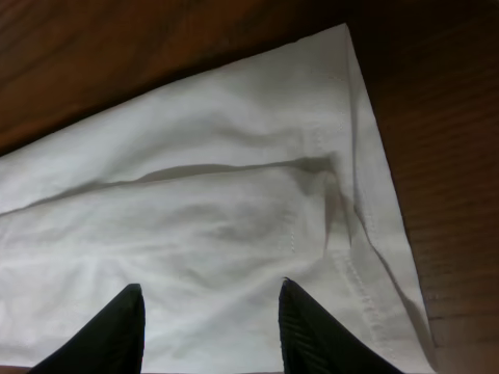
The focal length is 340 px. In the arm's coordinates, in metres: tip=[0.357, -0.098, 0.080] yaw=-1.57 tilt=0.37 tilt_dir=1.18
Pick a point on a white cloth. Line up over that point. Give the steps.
White cloth: at (208, 192)
Where the gripper would land: (267, 206)
Error right in the picture ≈ -0.033 m
Error up in the picture ≈ 0.003 m
Picture right, in the arm's axes = (cos(yaw), sin(yaw)) = (cos(-1.57), sin(-1.57)) = (0.001, -1.000)
Picture up, in the arm's axes = (-sin(yaw), cos(yaw)) = (1.000, 0.001)
Move = error right × picture right + error up × picture up = -0.033 × (0.001, -1.000) + 0.003 × (1.000, 0.001) = (0.003, 0.033) m
Target = tip + move = (0.357, -0.098) + (0.003, 0.033) = (0.360, -0.065) m
Distance to move = √(0.003² + 0.033²) = 0.033 m
Lined up before moving (within 0.02 m)? 0.033 ≥ 0.02, so no
